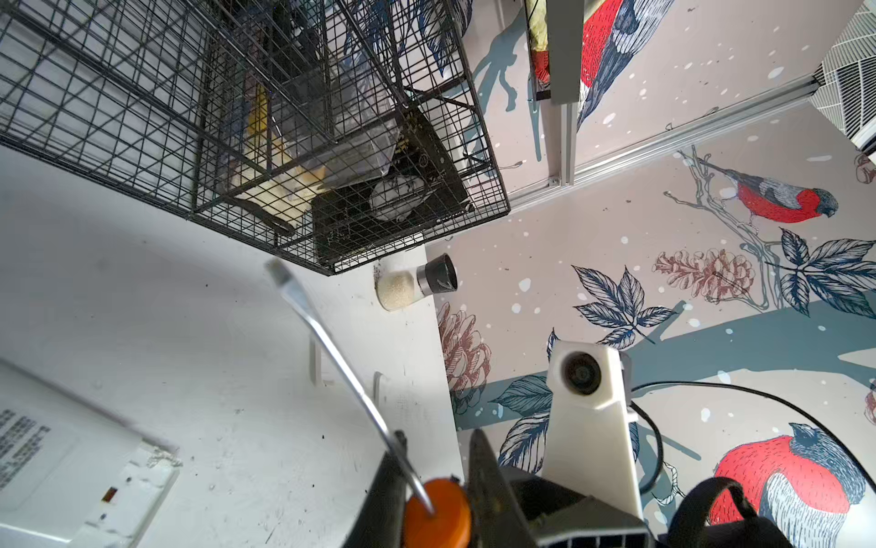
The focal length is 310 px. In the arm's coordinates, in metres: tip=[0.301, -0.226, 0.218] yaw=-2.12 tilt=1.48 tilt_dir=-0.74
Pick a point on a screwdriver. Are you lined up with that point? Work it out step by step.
Screwdriver: at (436, 514)
Where the gripper would land, going straight down: (30, 534)
Error right in the image ≈ -0.017 m (measured parallel to the ground, though from here the point appears right of the landing spot)
Error up in the image ≈ -0.021 m (measured parallel to the ground, though from here the point appears above the landing spot)
Image right, in the arm's axes = (cos(yaw), sin(yaw)) = (cos(-2.12), sin(-2.12)) = (-0.522, -0.853)
Image up, in the arm's axes = (-sin(yaw), cos(yaw)) = (0.853, -0.522)
Move = error right · image right + error up · image up = -0.017 · (-0.522, -0.853) + (-0.021) · (0.853, -0.522) = (-0.009, 0.025) m
Goal = tip + move = (0.301, -0.226) + (-0.009, 0.025) = (0.292, -0.201) m
Distance to move = √((-0.009)² + 0.025²) = 0.027 m
Lined up (within 0.02 m)? 0.027 ≥ 0.02, so no
